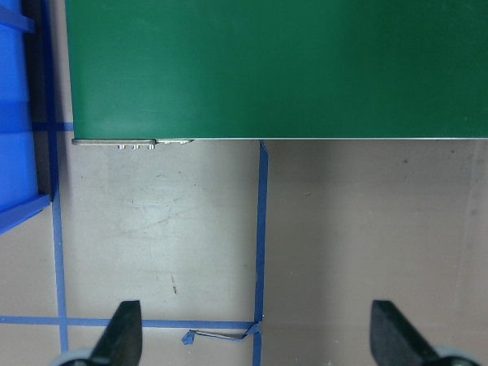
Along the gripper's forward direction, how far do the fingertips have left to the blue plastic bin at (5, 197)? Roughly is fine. 21 centimeters
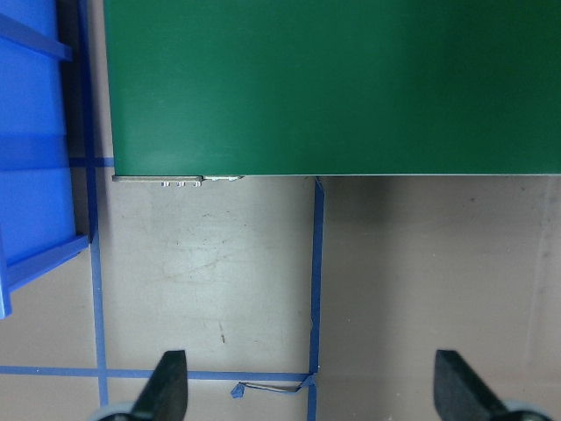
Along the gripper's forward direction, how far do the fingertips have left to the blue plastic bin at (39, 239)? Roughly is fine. 21 centimeters
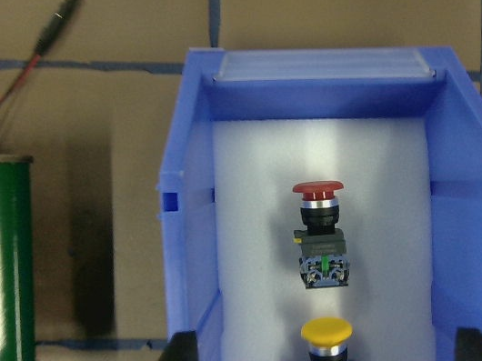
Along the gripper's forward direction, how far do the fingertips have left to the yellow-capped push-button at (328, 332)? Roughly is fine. 15 centimeters
